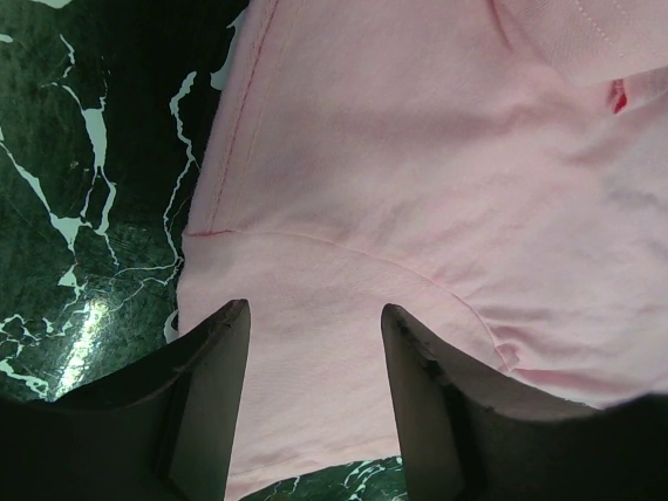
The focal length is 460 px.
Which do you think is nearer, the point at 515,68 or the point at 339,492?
the point at 515,68

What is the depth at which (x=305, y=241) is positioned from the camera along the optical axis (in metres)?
0.170

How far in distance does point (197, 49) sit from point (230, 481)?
0.749ft

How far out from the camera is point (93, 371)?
171mm

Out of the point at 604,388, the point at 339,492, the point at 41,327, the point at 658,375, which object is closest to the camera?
the point at 41,327

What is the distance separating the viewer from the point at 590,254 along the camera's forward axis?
255 millimetres

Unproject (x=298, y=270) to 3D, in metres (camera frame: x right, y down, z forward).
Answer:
(-0.014, 0.008, 0.178)

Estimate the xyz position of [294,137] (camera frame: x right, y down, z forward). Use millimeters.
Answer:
(-12, -35, 143)

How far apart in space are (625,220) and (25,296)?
10.93 inches

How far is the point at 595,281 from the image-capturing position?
276mm

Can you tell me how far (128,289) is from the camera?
0.155 meters

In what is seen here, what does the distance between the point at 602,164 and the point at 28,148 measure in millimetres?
224

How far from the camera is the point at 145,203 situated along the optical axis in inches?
5.43

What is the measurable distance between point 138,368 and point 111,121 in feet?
0.228

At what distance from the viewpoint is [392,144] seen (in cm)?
15.9

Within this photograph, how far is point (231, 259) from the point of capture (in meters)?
0.160

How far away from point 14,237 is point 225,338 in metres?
0.072

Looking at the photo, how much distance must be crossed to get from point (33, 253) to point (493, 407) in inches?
5.26

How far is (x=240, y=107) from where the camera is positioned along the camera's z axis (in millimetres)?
131

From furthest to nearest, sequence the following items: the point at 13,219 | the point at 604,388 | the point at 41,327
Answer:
the point at 604,388 > the point at 41,327 > the point at 13,219

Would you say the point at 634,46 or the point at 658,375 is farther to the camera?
the point at 658,375

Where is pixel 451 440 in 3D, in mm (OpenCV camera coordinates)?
(19, 31, 73)
